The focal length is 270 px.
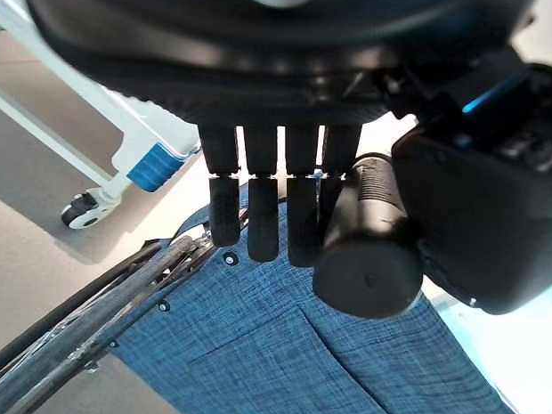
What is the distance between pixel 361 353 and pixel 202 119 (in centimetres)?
18.0

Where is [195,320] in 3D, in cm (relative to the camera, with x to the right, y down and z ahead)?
(-7.8, 11.0, 26.0)

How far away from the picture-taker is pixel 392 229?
6.7 cm

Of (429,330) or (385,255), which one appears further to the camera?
(429,330)

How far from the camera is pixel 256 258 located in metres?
0.117

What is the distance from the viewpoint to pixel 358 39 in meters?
0.050

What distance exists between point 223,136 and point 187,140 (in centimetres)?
31.2

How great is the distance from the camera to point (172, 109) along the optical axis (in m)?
0.073

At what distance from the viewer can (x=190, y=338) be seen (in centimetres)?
26.1

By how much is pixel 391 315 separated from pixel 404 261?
0.056ft

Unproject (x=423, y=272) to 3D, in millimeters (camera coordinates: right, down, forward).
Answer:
(39, 18, 69)

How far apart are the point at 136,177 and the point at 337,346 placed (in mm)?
386

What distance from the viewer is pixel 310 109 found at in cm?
7.1

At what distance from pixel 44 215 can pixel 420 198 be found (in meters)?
0.736

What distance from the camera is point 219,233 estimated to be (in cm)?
11.9

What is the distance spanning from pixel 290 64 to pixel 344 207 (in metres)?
0.043

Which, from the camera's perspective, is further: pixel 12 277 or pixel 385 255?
pixel 12 277

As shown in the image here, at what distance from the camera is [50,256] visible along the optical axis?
548mm

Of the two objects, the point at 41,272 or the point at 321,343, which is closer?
the point at 321,343

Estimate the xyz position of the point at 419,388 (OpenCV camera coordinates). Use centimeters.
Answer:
(10.1, 12.8, 18.0)

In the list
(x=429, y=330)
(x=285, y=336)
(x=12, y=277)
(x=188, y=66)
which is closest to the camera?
(x=188, y=66)

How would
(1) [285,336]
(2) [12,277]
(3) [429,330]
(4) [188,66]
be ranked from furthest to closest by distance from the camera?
1. (2) [12,277]
2. (1) [285,336]
3. (3) [429,330]
4. (4) [188,66]

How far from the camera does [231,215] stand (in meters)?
0.117
